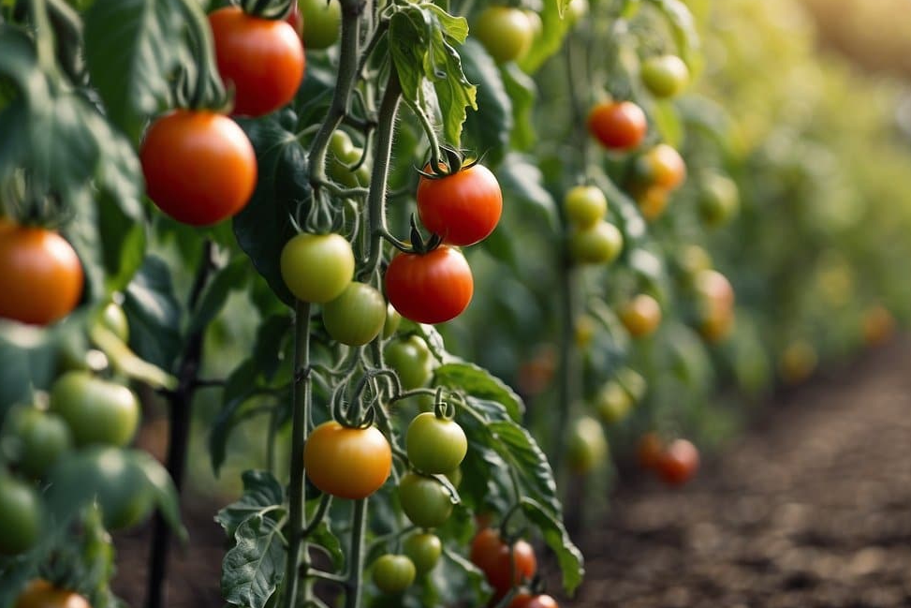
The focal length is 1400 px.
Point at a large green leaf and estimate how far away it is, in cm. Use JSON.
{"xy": [135, 51], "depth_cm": 73.4}
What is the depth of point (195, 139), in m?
0.769
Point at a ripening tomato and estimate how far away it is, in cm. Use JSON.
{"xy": [18, 273], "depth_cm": 69.3}
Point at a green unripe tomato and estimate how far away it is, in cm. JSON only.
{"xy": [95, 409], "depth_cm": 68.4}
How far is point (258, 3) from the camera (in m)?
0.858
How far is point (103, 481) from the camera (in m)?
0.654
